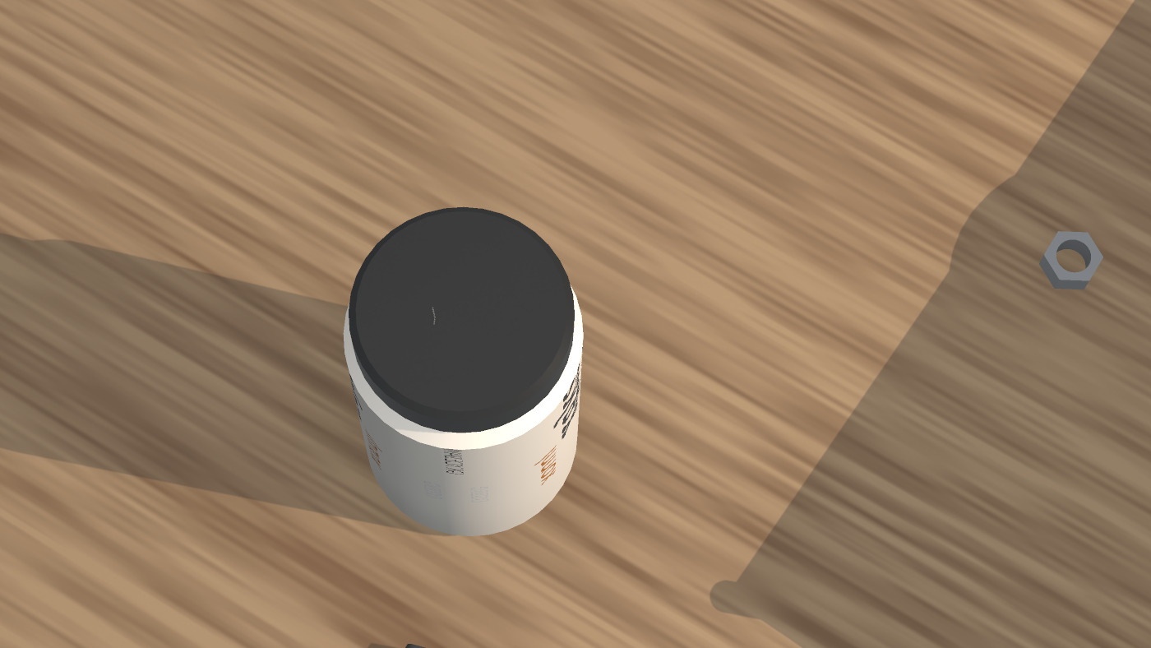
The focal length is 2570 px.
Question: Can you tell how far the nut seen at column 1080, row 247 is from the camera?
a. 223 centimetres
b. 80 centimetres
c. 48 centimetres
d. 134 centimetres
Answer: b. 80 centimetres

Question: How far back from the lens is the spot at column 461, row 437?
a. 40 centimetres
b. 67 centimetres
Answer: b. 67 centimetres

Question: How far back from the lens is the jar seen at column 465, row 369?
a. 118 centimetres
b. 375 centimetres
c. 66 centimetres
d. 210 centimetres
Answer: c. 66 centimetres

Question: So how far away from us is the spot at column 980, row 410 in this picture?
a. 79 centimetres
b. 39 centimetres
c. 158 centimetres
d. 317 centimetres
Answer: a. 79 centimetres

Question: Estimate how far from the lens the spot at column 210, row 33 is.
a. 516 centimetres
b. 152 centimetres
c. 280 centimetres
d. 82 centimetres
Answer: d. 82 centimetres

